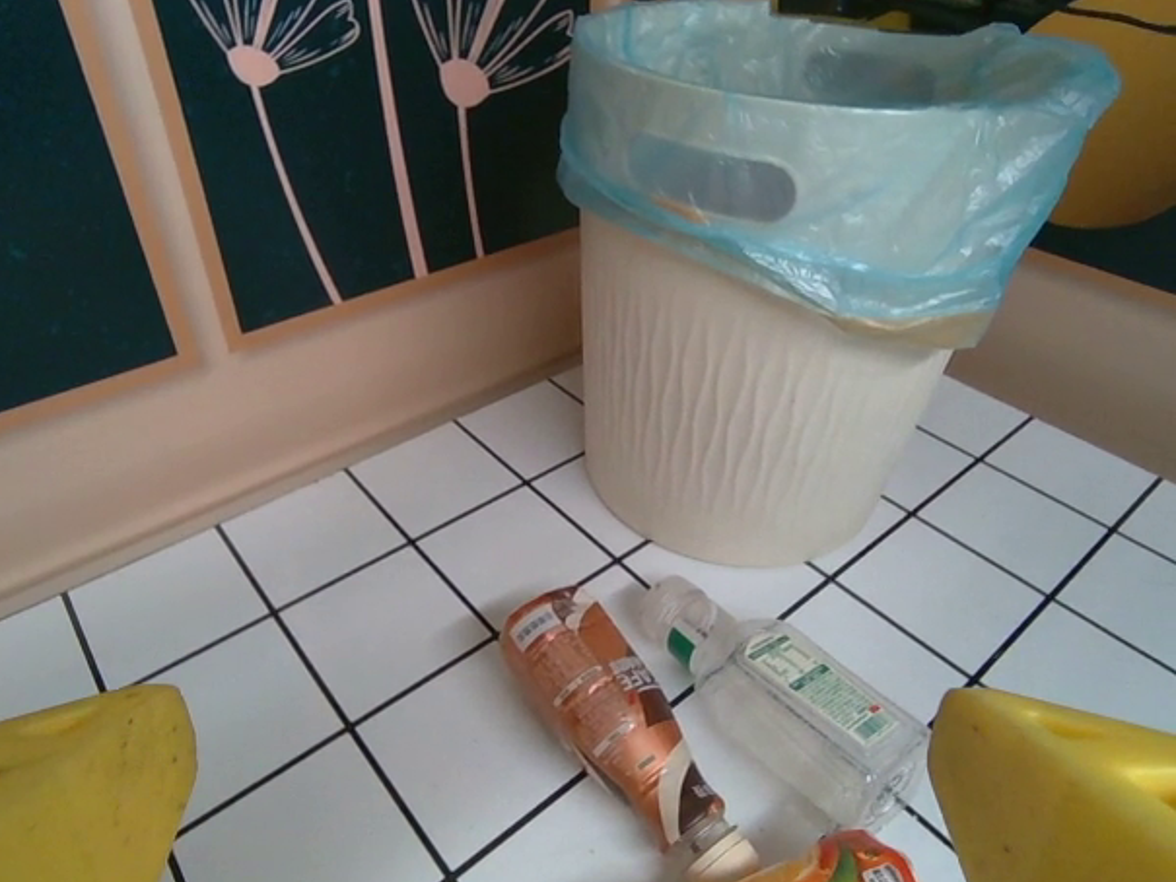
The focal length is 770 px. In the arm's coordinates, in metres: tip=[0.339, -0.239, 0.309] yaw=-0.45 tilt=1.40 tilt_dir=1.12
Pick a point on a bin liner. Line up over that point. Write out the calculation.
Bin liner: pixel (846, 150)
Going straight down, the gripper lands: below the image
Error right in the image ≈ 0.124 m
Error up in the image ≈ 0.285 m
Image right, in the arm's axes = (cos(yaw), sin(yaw)) = (cos(-0.45), sin(-0.45)) = (0.900, -0.435)
Image up, in the arm's axes = (-sin(yaw), cos(yaw)) = (0.435, 0.900)
Move = error right * image right + error up * image up = 0.124 * (0.900, -0.435) + 0.285 * (0.435, 0.900) = (0.236, 0.203) m
Goal = tip + move = (0.339, -0.239) + (0.236, 0.203) = (0.575, -0.036) m
Length of the move = sqrt(0.236^2 + 0.203^2) = 0.311 m
Already lined up (within 0.02 m)? 0.311 >= 0.02, so no
